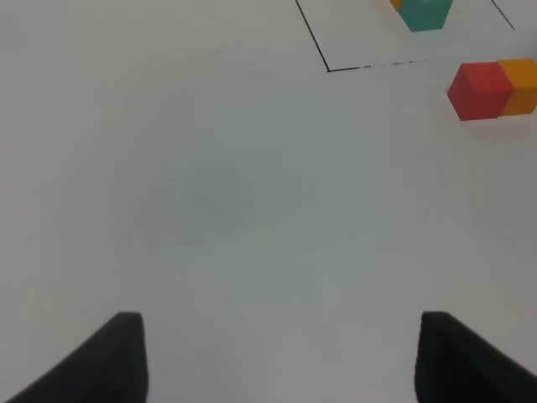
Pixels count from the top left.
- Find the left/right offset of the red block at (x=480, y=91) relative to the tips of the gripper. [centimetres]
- Right: 18.8 centimetres
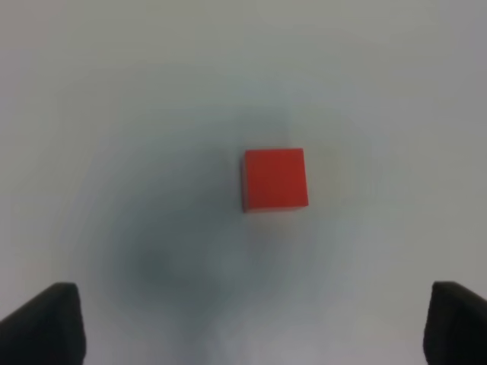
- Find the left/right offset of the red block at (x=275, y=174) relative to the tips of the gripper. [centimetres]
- Right: 1.6 centimetres
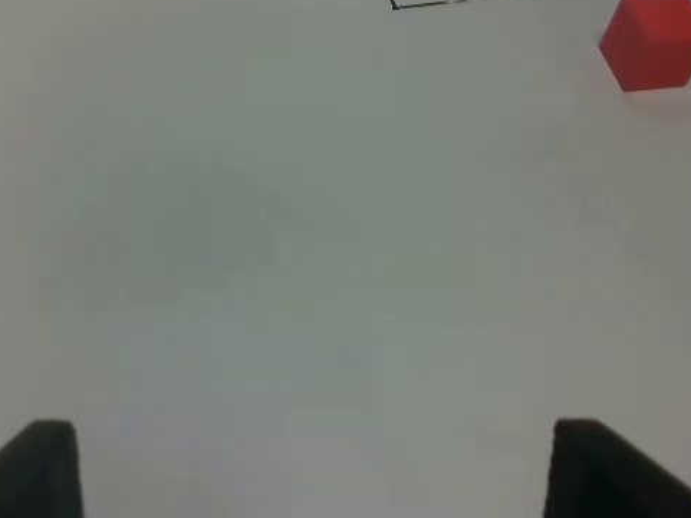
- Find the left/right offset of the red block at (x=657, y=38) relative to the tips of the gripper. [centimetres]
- Right: 18.9 centimetres
